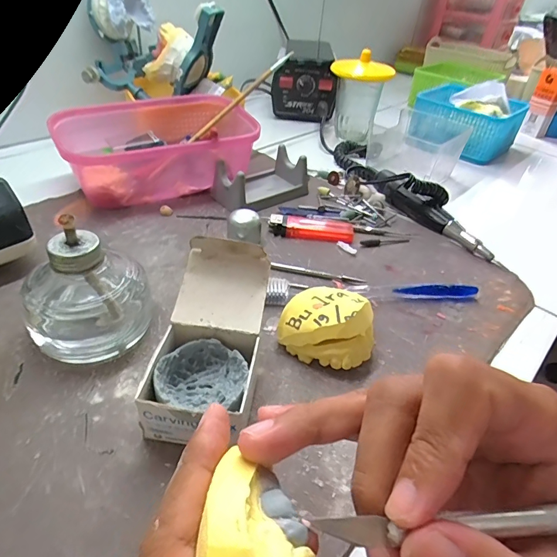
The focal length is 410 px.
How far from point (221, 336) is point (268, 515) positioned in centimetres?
13.3

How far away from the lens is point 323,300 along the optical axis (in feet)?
0.887

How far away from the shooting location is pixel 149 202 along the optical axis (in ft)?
1.356

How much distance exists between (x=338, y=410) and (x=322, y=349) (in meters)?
0.113

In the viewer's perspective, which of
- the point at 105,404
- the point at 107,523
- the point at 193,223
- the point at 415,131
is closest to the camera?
the point at 107,523

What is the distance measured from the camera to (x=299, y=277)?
0.338 m

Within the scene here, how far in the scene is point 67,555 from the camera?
0.178 meters

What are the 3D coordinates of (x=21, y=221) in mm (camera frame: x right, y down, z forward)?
(-188, -41, 301)

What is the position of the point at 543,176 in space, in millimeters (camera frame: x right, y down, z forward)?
(381, -146, 589)

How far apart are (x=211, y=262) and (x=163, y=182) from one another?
0.687 ft

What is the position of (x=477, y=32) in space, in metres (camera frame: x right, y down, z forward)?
(0.488, -0.603, 1.005)

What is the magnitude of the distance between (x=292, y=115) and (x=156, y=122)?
253 mm

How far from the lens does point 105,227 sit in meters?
0.375

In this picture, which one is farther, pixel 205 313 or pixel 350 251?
pixel 350 251

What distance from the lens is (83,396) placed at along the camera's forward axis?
23.8 centimetres

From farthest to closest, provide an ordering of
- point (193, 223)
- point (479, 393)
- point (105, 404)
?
point (193, 223) → point (105, 404) → point (479, 393)

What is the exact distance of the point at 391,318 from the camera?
309 millimetres

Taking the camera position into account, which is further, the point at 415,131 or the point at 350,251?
the point at 415,131

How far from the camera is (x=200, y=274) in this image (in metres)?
0.258

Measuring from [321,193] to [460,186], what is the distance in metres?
0.188

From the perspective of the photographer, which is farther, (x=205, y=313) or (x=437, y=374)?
(x=205, y=313)

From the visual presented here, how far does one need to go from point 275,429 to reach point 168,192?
343mm

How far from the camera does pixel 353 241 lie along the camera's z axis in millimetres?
384
